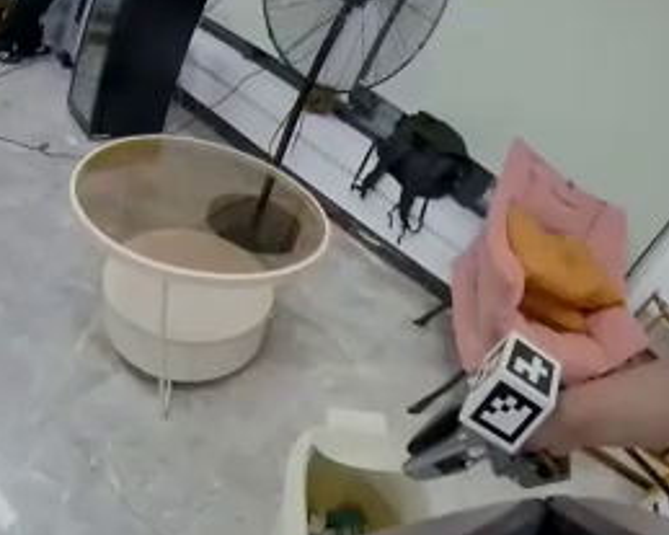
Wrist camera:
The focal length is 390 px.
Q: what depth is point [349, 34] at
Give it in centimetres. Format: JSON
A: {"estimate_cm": 143.4}
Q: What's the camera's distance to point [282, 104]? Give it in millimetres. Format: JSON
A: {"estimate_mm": 2252}
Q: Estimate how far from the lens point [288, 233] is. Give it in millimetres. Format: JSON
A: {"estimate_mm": 1255}
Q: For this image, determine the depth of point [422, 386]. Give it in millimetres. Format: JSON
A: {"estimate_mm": 1364}
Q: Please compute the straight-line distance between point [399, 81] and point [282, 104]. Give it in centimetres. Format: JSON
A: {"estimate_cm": 65.4}
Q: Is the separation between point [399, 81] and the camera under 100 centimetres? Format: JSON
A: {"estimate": false}
